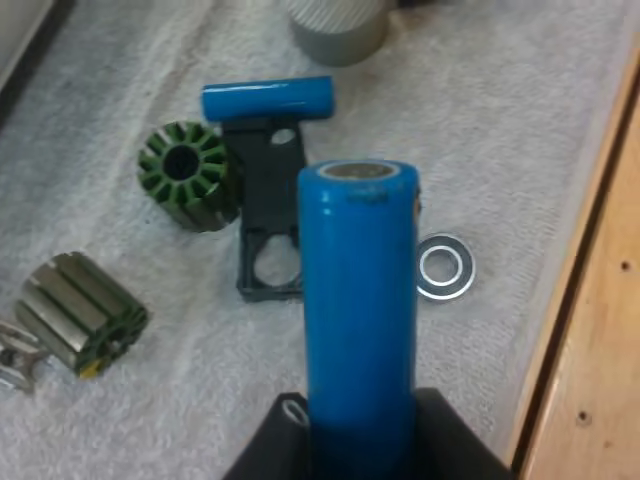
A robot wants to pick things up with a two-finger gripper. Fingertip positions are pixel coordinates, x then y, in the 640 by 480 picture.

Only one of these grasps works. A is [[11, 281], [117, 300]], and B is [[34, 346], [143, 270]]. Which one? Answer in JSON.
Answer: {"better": "B", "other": "finger_hits_object"}

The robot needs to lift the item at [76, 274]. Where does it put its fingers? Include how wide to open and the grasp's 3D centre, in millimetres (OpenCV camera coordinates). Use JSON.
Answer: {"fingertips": [[25, 336], [166, 295]], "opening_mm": 68, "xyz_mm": [-109, 30, 283]}

